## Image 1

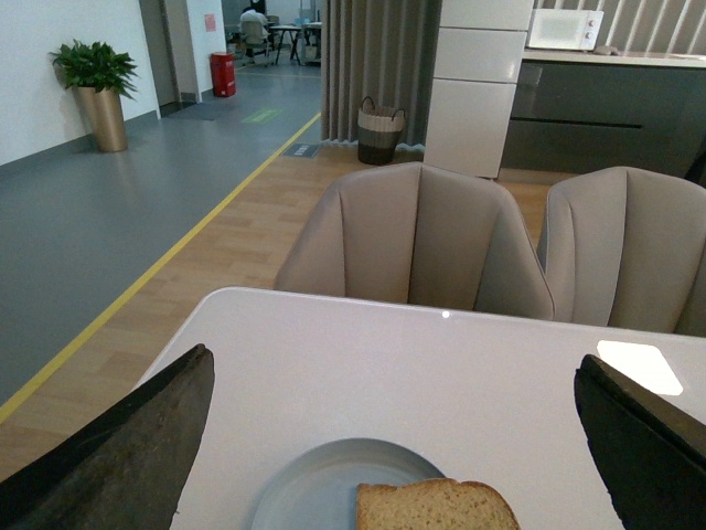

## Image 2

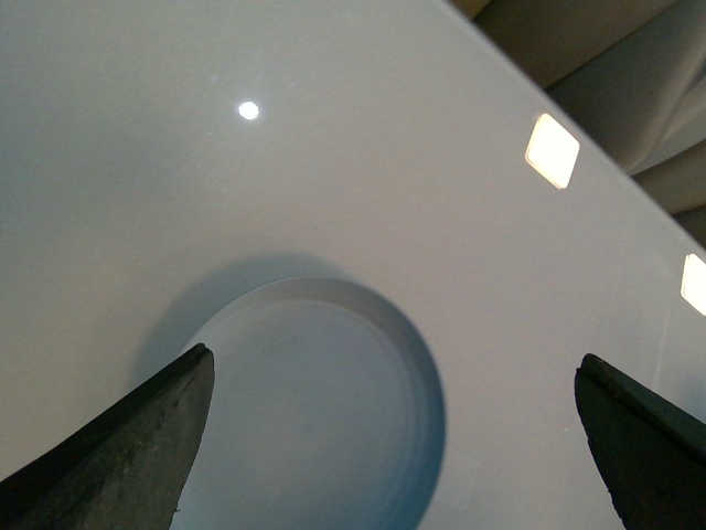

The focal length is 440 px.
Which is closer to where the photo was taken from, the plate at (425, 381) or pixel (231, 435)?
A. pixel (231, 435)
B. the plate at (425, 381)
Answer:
A
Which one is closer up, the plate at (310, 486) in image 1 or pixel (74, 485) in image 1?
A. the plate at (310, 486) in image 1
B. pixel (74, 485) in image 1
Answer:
B
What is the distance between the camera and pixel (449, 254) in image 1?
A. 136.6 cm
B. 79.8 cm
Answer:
B
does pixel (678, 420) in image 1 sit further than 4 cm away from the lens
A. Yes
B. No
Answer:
A
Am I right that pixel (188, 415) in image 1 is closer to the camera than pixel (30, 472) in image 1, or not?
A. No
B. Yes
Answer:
A
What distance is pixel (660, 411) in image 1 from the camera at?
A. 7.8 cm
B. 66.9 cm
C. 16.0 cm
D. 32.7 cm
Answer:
A
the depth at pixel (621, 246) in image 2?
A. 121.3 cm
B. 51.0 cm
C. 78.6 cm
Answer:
B
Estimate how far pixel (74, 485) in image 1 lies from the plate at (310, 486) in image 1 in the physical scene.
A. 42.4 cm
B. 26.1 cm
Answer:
A
